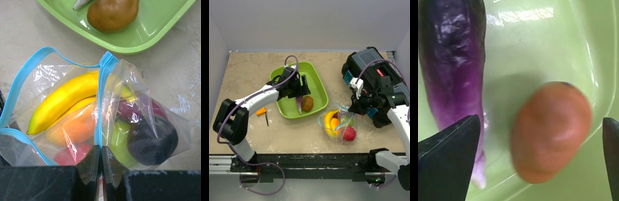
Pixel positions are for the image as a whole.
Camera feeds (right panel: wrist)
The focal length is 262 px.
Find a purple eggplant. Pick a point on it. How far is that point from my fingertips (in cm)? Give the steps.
Where the fingertips would meet: at (540, 121), depth ≈ 14.8 cm
Purple eggplant: at (452, 46), depth ≈ 16.0 cm
Forward = object depth - fingertip depth = 16.0 - 14.8 = 1.2 cm
Right of the fingertips ≈ -5.5 cm
Down from the fingertips ≈ -4.4 cm
Straight-line distance = √(forward² + right² + down²) = √(1.2² + (-5.5)² + (-4.4)²) = 7.1 cm
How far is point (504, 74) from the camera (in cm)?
22.8
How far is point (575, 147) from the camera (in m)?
0.209
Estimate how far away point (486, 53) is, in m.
0.217
